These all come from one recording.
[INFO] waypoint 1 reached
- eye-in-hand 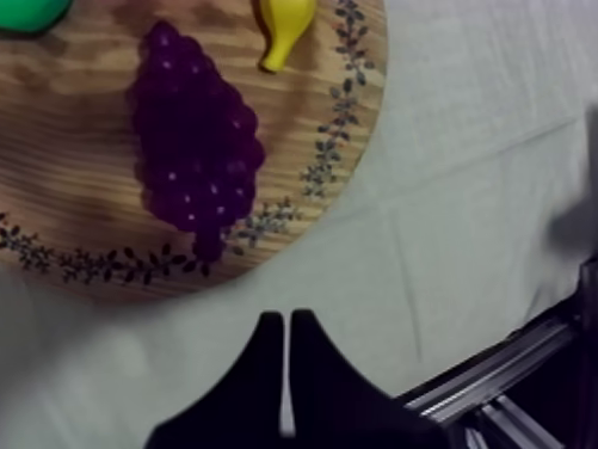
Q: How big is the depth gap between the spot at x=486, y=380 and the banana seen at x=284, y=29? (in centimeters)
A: Just about 12.5 cm.
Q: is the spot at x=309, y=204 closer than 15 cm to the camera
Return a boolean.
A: false
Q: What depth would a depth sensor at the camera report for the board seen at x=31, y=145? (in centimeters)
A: 25.1 cm or so.
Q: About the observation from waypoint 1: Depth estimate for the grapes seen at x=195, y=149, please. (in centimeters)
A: About 22.8 cm from the camera.
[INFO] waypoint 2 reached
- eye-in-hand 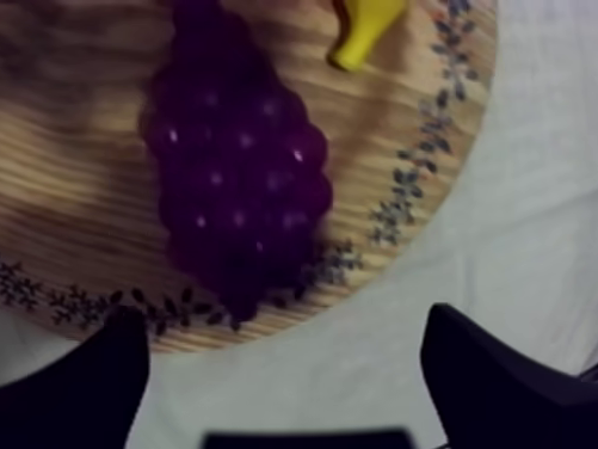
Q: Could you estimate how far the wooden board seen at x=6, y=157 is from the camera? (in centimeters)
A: The depth is 18.3 cm.
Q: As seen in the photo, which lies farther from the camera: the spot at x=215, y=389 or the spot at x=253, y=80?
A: My answer is the spot at x=215, y=389.
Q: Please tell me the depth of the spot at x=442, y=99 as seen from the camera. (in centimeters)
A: Roughly 21.0 cm.
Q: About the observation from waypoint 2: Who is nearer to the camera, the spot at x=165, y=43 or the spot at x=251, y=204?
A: Going with the spot at x=251, y=204.
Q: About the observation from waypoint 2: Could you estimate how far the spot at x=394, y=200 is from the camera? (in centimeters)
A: Maybe 22.1 cm.
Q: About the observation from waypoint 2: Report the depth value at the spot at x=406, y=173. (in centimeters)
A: Estimated at 21.8 cm.
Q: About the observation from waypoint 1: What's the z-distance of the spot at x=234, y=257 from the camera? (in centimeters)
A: About 28.9 cm.
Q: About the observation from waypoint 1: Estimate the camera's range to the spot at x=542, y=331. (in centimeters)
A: About 40.1 cm.
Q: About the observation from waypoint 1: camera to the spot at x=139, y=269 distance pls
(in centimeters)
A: The depth is 27.5 cm.
